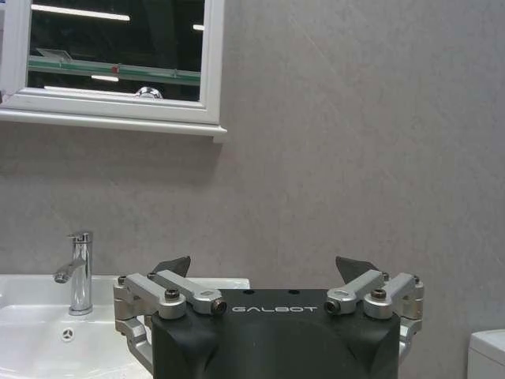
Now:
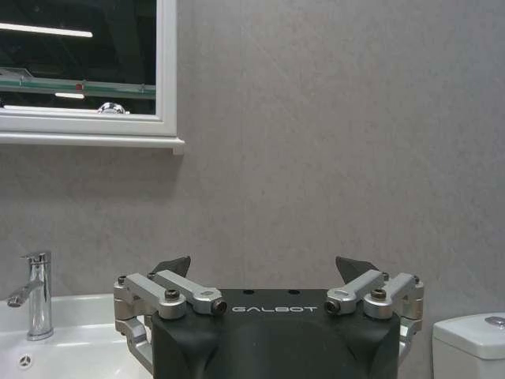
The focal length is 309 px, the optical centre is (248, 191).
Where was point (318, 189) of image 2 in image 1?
[357, 186]
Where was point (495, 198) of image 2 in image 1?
out of view
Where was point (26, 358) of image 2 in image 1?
[68, 332]
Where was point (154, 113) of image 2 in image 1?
[197, 99]
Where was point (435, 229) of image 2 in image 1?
[479, 234]
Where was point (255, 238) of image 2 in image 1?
[290, 232]
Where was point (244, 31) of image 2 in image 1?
[290, 17]
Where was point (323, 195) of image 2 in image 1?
[362, 192]
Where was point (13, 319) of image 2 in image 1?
[57, 293]
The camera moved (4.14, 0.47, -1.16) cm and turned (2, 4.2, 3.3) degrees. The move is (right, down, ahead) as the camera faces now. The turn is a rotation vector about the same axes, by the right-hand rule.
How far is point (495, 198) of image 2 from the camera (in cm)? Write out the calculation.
In image 1: out of view, so can't triangulate
Depth ≈ 105.0 cm
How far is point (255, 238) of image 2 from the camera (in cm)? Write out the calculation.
In image 1: (290, 232)
Lens distortion: small
With the camera's turn undone = (290, 232) rotated by (-2, -4.2, -3.3) degrees = (270, 241)
Shift in x = 270 - 255 = 15 px
Pixels from centre = 270 - 248 = 22 px
Depth = (focal length · move right - pixels from centre · move ahead) / shift = (309 · 4.14 - 22 · (-1.16)) / 15 = (1279.26 - (-25.52)) / 15 = 1304.78 / 15 = 87.0 cm
